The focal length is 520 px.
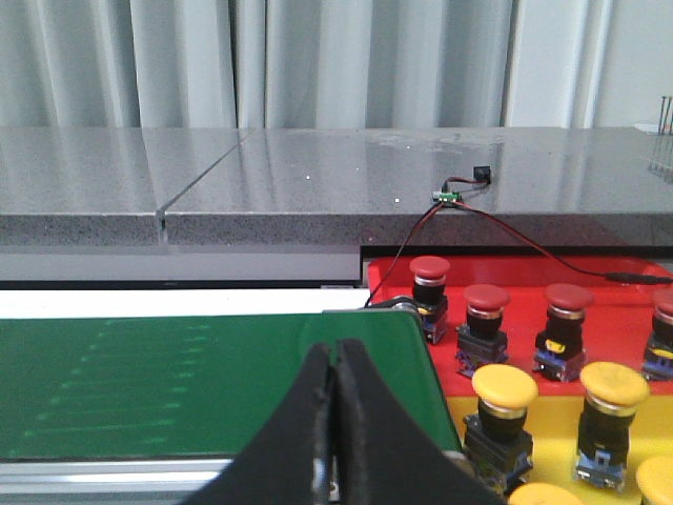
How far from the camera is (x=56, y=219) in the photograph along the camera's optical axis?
0.576 meters

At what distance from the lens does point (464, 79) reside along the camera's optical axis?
1.180m

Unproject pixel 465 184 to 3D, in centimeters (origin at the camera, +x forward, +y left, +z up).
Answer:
(68.3, -17.4, 7.3)

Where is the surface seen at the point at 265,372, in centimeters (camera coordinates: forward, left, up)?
(34.0, 4.4, -8.7)

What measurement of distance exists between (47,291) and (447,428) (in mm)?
519

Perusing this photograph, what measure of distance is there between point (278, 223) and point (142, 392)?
0.281 m

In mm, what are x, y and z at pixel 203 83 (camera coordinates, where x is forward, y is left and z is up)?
(1153, 287, 347)

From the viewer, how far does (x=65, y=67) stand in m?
1.163

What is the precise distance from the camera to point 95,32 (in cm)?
114.7

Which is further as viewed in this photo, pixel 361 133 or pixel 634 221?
pixel 361 133

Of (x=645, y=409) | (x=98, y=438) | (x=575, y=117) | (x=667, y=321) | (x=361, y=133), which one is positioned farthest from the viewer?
(x=575, y=117)

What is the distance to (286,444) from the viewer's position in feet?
0.243

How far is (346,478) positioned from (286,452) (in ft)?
0.056

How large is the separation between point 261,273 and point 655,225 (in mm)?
442

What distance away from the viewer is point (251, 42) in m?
1.118

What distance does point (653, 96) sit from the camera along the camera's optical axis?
114.4 cm

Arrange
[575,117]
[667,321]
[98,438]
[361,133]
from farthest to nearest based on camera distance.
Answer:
[575,117] → [361,133] → [667,321] → [98,438]

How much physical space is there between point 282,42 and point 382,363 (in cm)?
94.1

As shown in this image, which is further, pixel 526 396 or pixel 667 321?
pixel 667 321

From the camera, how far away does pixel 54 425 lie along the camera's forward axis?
297mm

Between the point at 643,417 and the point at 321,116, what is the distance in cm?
97.0

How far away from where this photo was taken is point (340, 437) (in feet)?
0.310

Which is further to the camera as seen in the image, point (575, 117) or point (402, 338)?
point (575, 117)
